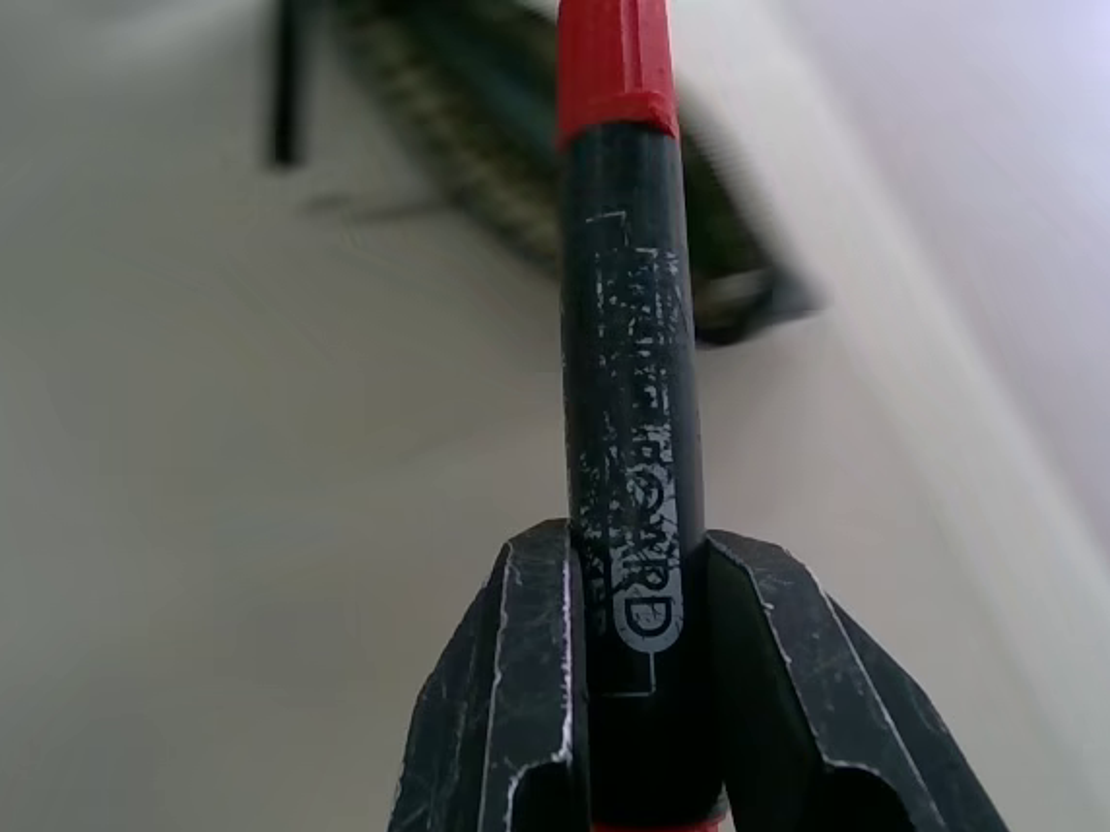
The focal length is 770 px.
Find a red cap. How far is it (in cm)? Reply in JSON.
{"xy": [618, 61], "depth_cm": 10.4}
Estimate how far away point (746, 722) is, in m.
0.073
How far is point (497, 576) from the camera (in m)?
0.080
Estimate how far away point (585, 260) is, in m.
0.099
